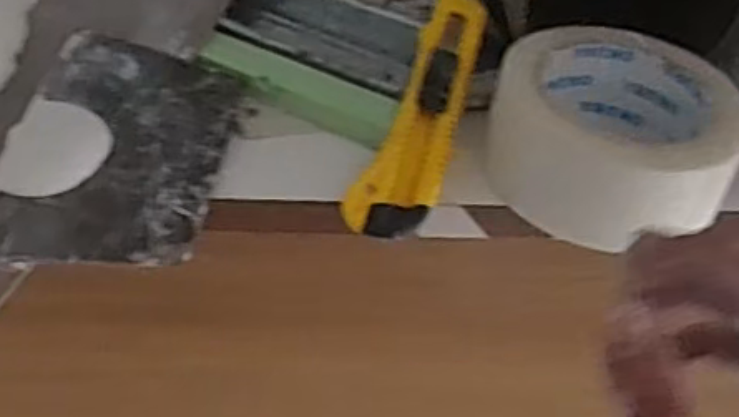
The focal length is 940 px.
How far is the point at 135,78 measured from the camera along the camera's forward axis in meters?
0.447

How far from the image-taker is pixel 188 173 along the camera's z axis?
0.412 metres

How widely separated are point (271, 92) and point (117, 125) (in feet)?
0.253

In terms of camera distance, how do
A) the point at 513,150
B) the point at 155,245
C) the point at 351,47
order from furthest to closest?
the point at 351,47 → the point at 513,150 → the point at 155,245

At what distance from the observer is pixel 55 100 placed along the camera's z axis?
0.431 m

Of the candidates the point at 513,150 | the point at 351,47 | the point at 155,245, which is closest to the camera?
the point at 155,245

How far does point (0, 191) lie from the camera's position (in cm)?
39.2

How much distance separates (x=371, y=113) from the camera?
17.92 inches

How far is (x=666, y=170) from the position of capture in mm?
398

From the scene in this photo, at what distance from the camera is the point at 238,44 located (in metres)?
0.470

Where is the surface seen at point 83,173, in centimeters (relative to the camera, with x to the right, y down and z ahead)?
(-12.6, -1.5, 40.4)

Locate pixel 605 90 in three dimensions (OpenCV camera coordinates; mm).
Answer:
(115, -59, 473)

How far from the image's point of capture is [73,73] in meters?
0.445

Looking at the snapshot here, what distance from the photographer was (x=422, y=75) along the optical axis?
17.60 inches

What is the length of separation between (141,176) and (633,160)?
0.211m

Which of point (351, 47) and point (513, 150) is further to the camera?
point (351, 47)

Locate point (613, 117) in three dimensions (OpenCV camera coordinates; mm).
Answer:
(119, -45, 472)

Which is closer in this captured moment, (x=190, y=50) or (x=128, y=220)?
(x=128, y=220)

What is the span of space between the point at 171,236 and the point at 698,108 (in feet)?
0.813

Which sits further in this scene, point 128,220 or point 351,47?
point 351,47

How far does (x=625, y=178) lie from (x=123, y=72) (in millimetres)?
237

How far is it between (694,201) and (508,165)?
80 millimetres

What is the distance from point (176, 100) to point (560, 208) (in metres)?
0.184
